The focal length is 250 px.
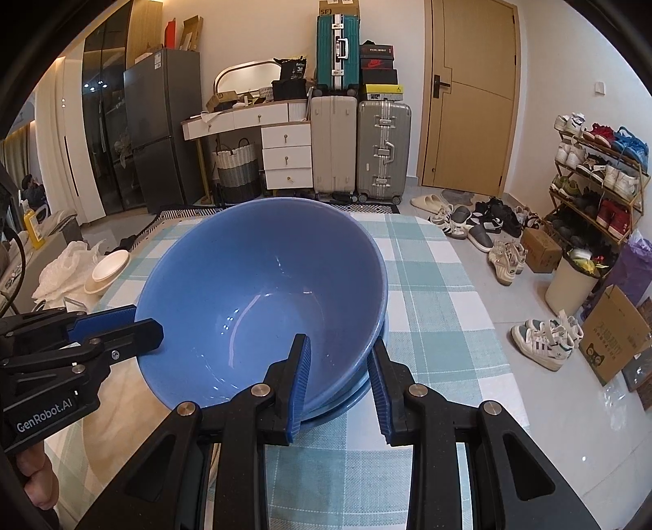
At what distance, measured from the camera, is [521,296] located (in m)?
1.145

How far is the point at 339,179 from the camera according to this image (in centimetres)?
191.6

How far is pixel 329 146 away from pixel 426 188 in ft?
3.900

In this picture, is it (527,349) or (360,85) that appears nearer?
(527,349)

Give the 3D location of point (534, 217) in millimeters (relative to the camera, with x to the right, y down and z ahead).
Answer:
(1715, -545, 1621)

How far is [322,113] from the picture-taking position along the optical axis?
1551 millimetres

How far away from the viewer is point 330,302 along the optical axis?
0.204 metres

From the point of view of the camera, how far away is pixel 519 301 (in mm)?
1121

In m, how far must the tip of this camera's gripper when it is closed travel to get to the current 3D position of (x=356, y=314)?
0.044

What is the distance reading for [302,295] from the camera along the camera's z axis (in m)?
0.230

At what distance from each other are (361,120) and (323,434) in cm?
191.9

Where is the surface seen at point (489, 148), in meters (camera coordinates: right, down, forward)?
(1.618, -1.402, 2.007)

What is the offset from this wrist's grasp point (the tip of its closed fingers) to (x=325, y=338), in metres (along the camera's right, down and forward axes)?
(-0.010, 0.009, 0.065)

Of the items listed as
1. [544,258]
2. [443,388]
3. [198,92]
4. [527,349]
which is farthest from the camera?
[198,92]

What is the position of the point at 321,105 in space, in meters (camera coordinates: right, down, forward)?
(-0.112, -1.286, 1.511)

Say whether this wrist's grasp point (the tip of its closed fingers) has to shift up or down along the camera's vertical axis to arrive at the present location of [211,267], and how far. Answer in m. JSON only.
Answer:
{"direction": "up", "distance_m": 0.049}

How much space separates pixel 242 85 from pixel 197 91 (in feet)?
1.652

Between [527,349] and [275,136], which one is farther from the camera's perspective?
[275,136]

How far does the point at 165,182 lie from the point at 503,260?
112.03 inches

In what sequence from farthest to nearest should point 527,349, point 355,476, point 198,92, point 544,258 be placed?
point 198,92, point 544,258, point 527,349, point 355,476

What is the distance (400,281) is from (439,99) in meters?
2.437

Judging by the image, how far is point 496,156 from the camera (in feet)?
6.701

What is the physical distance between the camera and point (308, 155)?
1.792 metres

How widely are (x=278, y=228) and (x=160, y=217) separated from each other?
245.7 cm

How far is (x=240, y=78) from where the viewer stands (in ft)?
5.405

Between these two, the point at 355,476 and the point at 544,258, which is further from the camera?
the point at 544,258

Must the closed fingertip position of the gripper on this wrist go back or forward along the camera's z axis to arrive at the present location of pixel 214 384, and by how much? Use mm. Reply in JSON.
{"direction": "forward", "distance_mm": 32}
